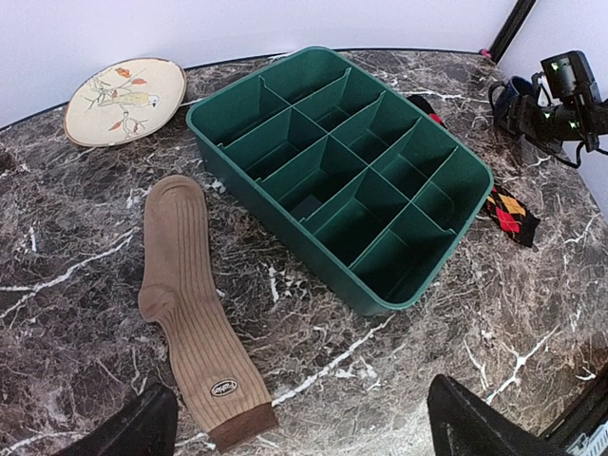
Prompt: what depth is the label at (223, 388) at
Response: 11.3 inches from the camera.

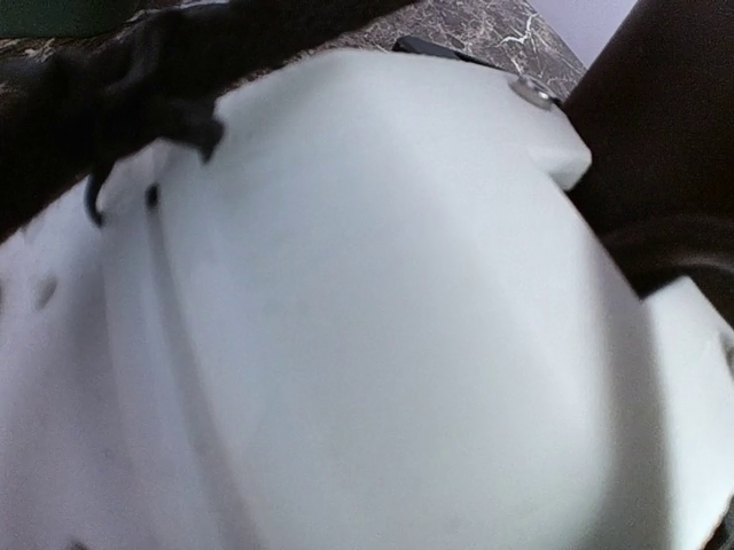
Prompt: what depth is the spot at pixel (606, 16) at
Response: 15.9 inches from the camera.

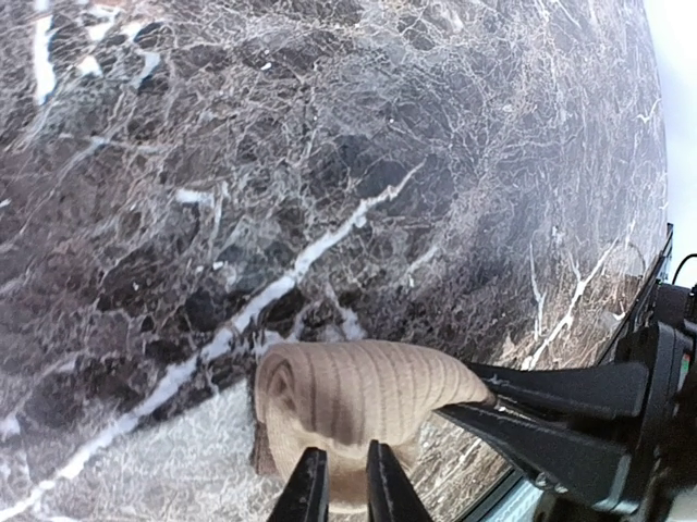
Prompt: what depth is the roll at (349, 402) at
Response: 4.1 inches from the camera.

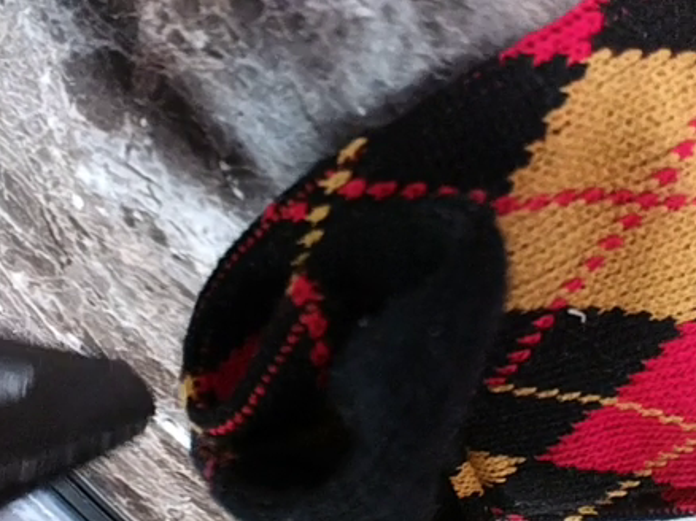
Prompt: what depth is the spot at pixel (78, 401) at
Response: 2.1 inches from the camera.

